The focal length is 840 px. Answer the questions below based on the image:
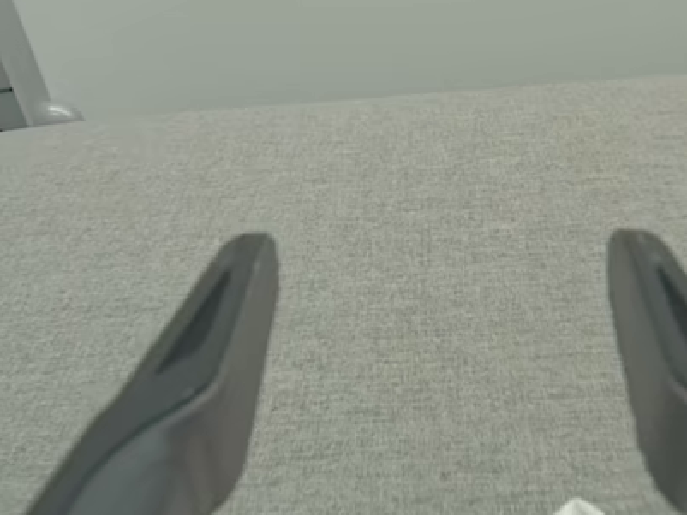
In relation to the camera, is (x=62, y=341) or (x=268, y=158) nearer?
(x=62, y=341)

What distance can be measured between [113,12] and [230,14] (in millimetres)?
89

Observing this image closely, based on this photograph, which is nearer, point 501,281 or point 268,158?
point 501,281

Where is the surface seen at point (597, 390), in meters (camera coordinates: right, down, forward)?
(0.067, 0.035, 0.218)

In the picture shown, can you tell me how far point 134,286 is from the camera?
28.6cm

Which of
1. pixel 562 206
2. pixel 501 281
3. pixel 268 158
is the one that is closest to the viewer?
pixel 501 281

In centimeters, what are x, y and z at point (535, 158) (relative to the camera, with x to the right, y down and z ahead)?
(7.4, -3.8, 31.4)

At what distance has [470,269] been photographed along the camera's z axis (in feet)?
0.86

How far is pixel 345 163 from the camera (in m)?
0.33

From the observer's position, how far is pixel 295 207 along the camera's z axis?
309 mm

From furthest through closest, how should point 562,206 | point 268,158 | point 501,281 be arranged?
1. point 268,158
2. point 562,206
3. point 501,281

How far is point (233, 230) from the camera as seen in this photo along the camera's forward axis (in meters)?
0.30

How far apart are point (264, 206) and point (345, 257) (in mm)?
48

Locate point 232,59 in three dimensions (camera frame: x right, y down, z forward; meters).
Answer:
(-0.084, -0.152, 0.636)

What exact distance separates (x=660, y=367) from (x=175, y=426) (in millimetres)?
47

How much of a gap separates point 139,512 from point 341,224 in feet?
0.74

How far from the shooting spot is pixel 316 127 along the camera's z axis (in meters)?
0.37

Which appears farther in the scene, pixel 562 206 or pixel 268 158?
pixel 268 158

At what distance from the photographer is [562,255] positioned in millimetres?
262

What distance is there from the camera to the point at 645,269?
3.69 inches

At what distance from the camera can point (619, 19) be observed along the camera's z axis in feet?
1.87

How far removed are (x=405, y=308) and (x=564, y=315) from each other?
0.156 feet
